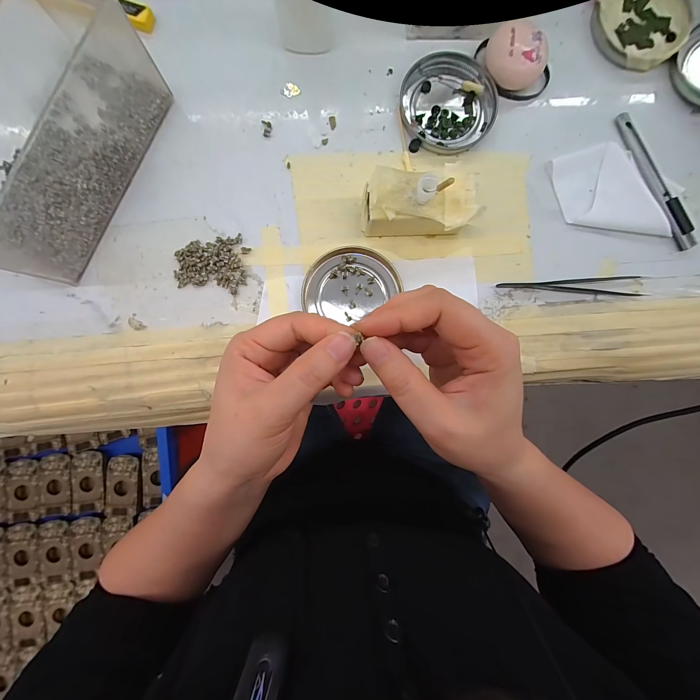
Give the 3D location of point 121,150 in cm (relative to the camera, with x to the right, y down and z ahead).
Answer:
(-17.2, -15.0, 22.5)

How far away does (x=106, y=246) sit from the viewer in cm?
24.2

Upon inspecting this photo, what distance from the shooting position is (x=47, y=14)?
21.2cm

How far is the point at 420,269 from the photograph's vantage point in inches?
9.84

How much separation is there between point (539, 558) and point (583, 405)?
1.220 meters

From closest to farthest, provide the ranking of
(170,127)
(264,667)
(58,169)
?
(264,667), (58,169), (170,127)

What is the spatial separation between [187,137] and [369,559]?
349mm

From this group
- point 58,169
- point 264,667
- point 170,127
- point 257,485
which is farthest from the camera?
point 170,127

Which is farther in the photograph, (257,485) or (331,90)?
(331,90)

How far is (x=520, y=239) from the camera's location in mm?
255

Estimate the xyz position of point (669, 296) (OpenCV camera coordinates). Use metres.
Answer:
(0.270, -0.045, 0.253)

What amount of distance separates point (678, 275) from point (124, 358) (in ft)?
1.521

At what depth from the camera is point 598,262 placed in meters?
0.255

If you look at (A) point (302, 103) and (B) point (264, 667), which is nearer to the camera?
(B) point (264, 667)

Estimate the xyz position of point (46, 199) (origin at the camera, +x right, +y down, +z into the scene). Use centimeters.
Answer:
(-22.1, -10.9, 21.8)

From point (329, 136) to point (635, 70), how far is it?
0.271 metres

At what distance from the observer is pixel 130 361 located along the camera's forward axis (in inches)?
9.14

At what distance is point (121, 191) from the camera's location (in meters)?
0.238

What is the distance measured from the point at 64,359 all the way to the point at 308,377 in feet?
0.717

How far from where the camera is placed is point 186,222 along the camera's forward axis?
0.242 metres

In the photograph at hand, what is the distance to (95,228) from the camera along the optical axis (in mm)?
233

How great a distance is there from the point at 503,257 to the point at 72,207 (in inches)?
13.45

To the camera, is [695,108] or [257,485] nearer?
[257,485]
